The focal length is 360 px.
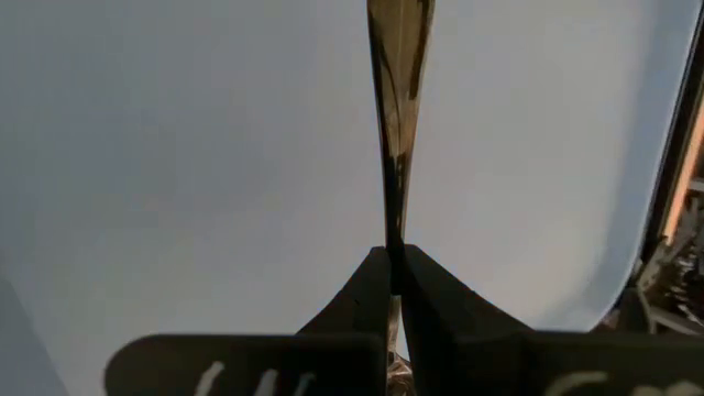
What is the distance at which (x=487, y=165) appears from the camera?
22.1 centimetres

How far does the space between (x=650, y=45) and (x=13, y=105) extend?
15.51 inches

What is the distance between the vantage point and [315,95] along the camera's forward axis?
14.4cm

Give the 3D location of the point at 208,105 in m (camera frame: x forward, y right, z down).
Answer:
(0.122, -0.050, -0.033)

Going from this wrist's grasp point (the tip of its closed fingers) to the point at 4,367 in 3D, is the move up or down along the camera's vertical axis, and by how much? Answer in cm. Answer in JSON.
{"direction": "down", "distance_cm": 3.2}

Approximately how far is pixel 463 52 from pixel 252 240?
0.142 metres

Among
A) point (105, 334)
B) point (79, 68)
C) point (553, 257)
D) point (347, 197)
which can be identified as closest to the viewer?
point (79, 68)

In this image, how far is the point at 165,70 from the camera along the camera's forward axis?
112 millimetres

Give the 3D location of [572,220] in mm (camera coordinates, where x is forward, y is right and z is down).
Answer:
(311, 193, 18)

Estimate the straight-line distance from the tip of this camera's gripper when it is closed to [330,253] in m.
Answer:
0.063

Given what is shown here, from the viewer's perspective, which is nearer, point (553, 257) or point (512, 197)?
point (512, 197)

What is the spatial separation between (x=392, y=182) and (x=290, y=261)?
83mm

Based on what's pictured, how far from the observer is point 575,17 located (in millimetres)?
236

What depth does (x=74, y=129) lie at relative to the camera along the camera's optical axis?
0.103m

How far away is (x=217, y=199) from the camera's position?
13.2cm

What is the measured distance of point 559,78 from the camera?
0.798ft

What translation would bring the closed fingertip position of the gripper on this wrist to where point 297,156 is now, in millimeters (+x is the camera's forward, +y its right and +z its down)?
(37, -34, -36)

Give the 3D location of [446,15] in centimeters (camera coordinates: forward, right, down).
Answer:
(17.2, 4.5, -9.0)

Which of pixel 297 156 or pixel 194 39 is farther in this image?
pixel 297 156

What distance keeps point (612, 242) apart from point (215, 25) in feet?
1.330

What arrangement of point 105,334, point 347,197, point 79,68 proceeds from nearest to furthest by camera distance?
point 79,68 → point 105,334 → point 347,197

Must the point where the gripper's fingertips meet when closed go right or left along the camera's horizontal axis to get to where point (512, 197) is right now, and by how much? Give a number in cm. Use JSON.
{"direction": "right", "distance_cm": 9.9}

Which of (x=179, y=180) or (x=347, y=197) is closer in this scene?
(x=179, y=180)

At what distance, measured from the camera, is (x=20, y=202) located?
0.101 meters

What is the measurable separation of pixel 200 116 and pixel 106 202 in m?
0.041

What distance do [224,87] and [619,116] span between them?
330 mm

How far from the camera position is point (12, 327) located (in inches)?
4.15
